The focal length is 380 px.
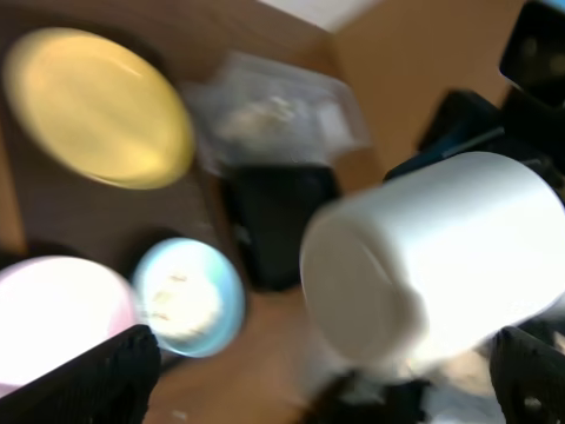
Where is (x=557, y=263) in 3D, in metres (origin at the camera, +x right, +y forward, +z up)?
(0.096, 0.125, -0.018)

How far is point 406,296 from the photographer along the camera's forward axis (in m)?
0.105

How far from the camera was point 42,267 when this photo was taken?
0.322 meters

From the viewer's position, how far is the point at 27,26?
42.0cm

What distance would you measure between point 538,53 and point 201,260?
15.44 inches

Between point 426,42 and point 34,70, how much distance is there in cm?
80.7

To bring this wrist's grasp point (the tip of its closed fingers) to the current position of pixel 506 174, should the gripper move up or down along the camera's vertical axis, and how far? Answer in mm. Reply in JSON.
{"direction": "up", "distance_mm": 47}

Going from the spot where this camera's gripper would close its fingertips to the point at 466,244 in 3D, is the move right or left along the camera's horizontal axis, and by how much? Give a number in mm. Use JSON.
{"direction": "right", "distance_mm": 48}

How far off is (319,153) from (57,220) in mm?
456

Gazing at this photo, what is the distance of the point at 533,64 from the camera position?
17.1cm

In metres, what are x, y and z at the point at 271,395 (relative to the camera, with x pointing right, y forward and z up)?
(-0.013, 0.497, -0.237)

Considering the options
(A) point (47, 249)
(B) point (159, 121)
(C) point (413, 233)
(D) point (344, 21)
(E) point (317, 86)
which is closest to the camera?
(C) point (413, 233)

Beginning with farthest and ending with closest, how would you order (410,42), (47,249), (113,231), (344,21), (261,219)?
1. (344,21)
2. (410,42)
3. (261,219)
4. (113,231)
5. (47,249)

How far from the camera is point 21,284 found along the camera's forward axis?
0.317 meters

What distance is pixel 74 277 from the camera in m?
0.341

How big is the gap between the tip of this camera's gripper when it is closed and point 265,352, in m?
0.448

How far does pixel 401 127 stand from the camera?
3.032ft

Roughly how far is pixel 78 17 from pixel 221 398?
0.476 meters

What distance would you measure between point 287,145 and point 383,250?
55.9 cm

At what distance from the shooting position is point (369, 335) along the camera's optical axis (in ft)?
0.386

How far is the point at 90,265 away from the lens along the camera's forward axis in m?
0.340

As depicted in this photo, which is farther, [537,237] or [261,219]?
[261,219]

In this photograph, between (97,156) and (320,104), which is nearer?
(97,156)

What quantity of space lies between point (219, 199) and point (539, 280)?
1.478 feet

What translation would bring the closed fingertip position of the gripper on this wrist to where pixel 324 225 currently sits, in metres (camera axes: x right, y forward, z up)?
(0.006, 0.030, 0.029)

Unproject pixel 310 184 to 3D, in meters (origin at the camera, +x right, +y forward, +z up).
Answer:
(0.053, 0.712, 0.052)
